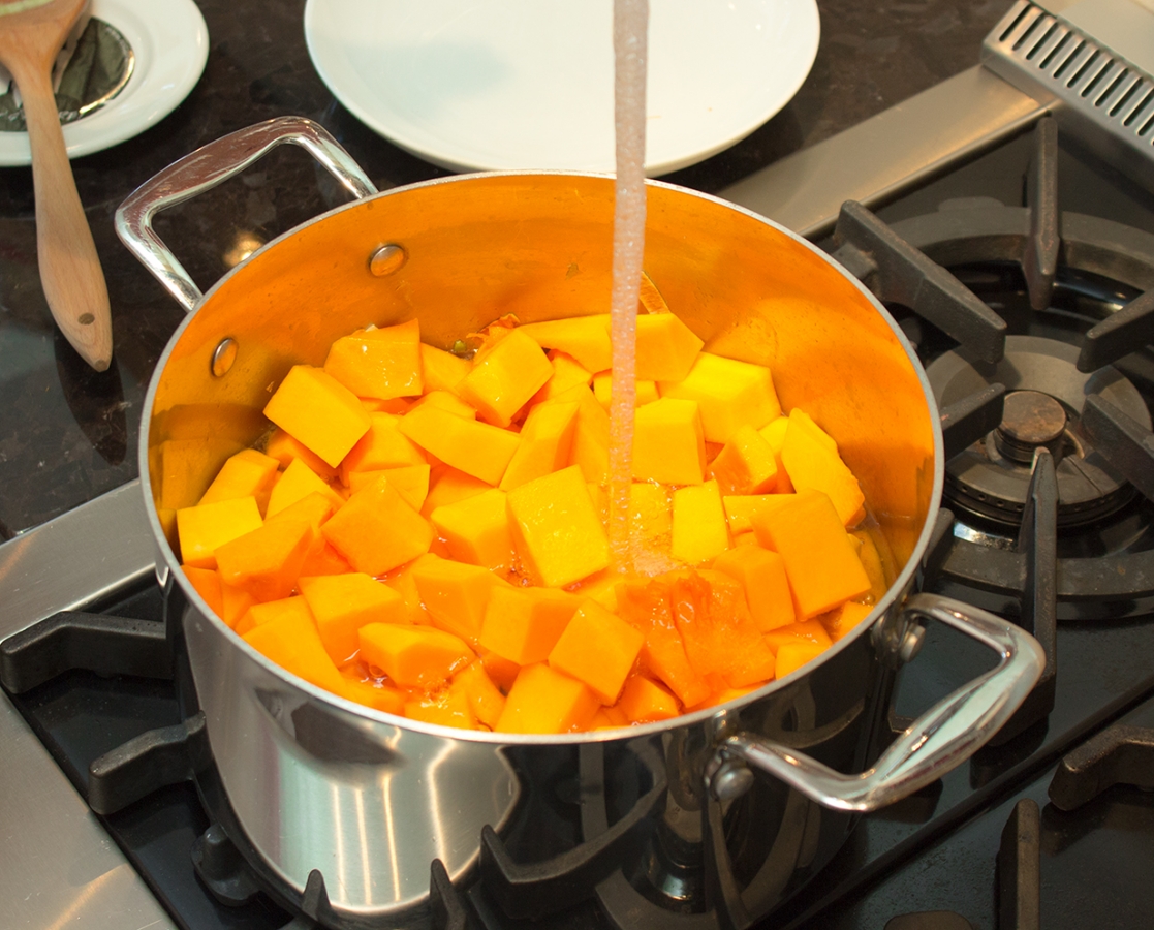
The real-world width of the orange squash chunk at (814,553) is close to 1 inch.
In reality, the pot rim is 9 inches wide.
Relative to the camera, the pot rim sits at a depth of 18 inches.
